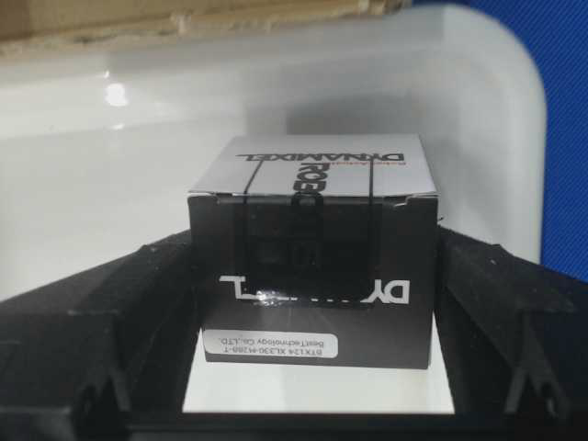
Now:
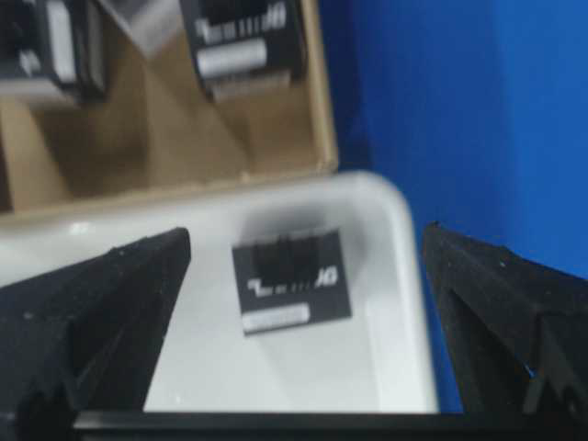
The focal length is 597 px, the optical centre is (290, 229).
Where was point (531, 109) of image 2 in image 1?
out of view
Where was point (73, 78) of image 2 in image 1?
out of view
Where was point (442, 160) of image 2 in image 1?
out of view
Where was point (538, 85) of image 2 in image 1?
out of view
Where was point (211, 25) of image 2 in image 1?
out of view
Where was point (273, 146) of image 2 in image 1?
out of view
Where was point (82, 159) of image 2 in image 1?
out of view
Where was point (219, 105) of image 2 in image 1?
out of view
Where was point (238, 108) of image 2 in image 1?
out of view
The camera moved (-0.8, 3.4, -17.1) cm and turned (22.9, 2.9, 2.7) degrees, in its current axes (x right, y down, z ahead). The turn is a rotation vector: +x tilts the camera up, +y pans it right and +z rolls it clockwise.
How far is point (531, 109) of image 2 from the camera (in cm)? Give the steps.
Same point in image 1: out of view, so can't triangulate
Estimated depth ≈ 37.0 cm
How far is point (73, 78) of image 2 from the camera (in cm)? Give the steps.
Same point in image 1: out of view, so can't triangulate
Estimated depth ≈ 31.2 cm
